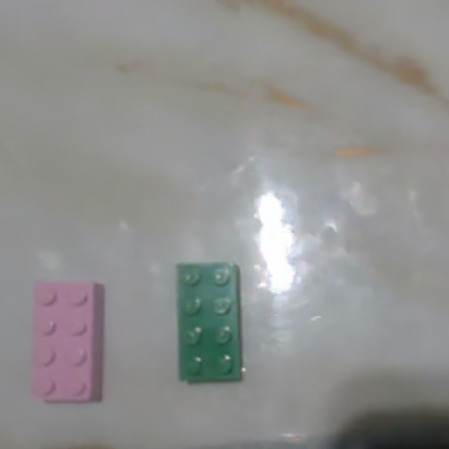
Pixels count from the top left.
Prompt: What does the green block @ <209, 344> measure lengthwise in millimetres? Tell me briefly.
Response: 32 mm or so.

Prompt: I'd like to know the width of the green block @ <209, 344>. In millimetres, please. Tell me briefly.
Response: Around 16 mm, I'd say.

